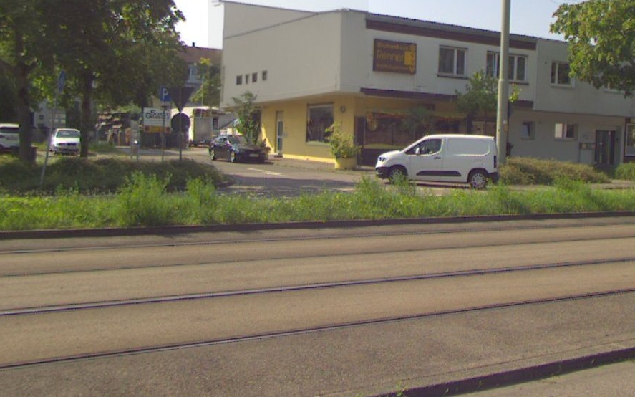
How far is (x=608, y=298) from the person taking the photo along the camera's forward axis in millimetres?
6833

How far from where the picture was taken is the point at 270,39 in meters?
38.4

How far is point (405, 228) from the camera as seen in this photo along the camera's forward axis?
1157 centimetres

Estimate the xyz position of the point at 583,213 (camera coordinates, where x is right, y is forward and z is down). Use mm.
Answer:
(5533, 14524, 305)

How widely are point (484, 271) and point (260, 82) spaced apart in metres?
32.8

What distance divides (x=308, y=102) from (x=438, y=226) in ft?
91.4

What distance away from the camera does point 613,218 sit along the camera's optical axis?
46.5 ft

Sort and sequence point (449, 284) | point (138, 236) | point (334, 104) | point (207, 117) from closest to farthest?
point (449, 284), point (138, 236), point (334, 104), point (207, 117)

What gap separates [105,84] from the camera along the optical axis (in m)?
28.2

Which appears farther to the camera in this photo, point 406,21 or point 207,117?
point 207,117

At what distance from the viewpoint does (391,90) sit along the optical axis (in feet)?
110

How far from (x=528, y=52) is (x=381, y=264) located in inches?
1275

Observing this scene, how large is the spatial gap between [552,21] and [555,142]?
9843 mm

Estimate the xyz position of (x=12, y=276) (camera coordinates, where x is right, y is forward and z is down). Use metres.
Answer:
(-2.91, 6.89, 0.71)

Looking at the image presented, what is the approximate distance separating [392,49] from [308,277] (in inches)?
1065

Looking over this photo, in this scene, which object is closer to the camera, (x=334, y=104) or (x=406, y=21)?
(x=406, y=21)

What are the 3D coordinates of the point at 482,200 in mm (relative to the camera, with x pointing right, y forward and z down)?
(3278, 13925, 34)

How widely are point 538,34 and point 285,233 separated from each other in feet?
102

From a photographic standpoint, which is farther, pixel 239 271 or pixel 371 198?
pixel 371 198

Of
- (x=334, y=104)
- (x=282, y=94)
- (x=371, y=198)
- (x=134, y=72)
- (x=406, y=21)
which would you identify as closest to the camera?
(x=371, y=198)

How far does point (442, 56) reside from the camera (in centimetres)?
3533

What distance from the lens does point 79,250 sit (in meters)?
8.37

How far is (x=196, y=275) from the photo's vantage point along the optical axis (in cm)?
727
